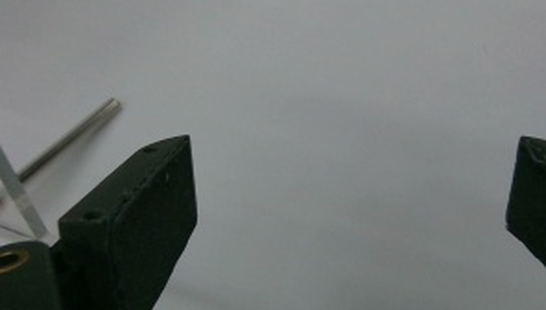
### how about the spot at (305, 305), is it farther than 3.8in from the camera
yep

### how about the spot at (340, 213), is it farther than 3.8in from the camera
yep

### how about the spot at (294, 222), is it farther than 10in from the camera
nope

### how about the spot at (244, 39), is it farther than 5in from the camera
yep

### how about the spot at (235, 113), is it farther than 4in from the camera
yep

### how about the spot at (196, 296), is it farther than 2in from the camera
yep

